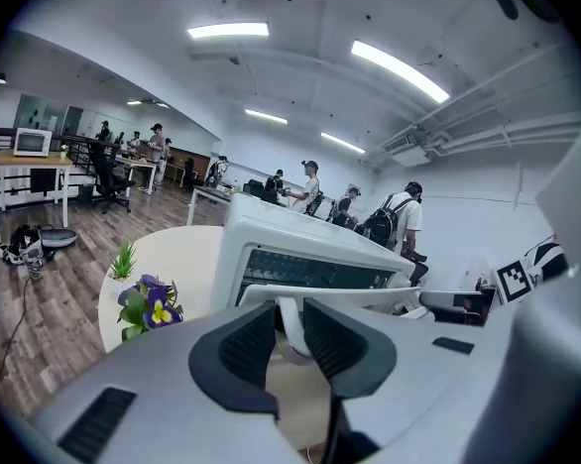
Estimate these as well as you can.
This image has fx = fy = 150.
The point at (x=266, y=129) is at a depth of 4.44 m.
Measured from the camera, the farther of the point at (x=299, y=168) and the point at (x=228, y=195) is the point at (x=299, y=168).
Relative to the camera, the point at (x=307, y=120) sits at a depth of 3.82 m.
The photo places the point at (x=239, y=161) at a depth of 4.68 m.
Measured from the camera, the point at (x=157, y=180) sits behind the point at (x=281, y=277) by 2.71 m.
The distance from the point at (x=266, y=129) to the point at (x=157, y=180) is 3.78 m.
